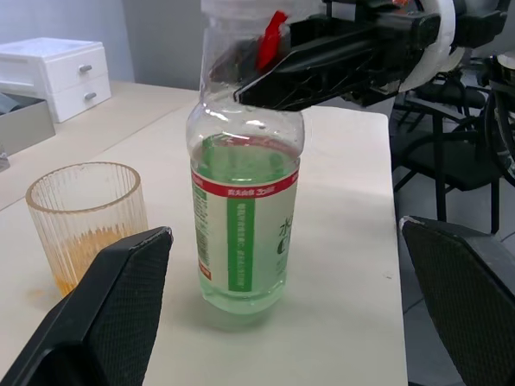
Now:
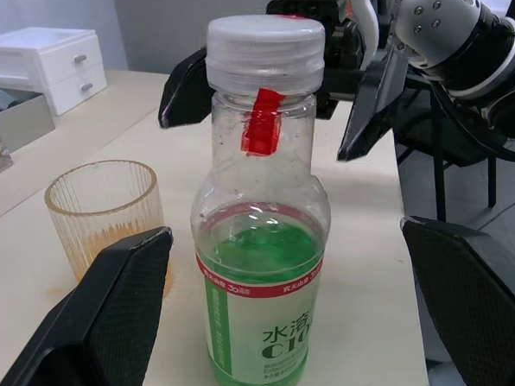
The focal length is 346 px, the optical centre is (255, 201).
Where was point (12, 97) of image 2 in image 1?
[15, 102]
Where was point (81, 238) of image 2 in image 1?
[60, 237]
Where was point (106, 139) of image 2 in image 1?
[104, 146]
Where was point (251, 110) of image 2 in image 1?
moved
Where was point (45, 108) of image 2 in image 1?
[46, 114]
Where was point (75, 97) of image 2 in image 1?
[78, 105]
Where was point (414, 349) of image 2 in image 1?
[397, 368]
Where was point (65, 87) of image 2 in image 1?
[68, 95]
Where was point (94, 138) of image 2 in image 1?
[92, 145]
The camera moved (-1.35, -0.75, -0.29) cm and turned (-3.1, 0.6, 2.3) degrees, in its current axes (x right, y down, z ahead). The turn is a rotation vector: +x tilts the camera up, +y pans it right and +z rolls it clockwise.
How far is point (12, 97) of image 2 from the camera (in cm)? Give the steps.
In image 1: (15, 102)
Lens distortion: small
Corrected for the turn = (15, 102) rotated by (3.1, -0.6, -2.3) degrees = (1, 91)
Parallax in x = 1 - 12 = -11 px
Pixels from centre = 1 - 255 = -254 px
Depth = (focal length * move right - pixels from centre * move ahead) / parallax = (346 * (-1.35) - (-254) * (-0.29)) / (-11) = (-467.1 - 73.66) / (-11) = -540.76 / (-11) = 49.2 cm
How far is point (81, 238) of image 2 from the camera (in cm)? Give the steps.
In image 1: (60, 237)
Lens distortion: small
Corrected for the turn = (60, 237) rotated by (3.1, -0.6, -2.3) degrees = (57, 226)
Parallax in x = 57 - 81 = -24 px
Pixels from centre = 57 - 255 = -198 px
Depth = (focal length * move right - pixels from centre * move ahead) / parallax = (346 * (-1.35) - (-198) * (-0.29)) / (-24) = (-467.1 - 57.42) / (-24) = -524.52 / (-24) = 21.9 cm
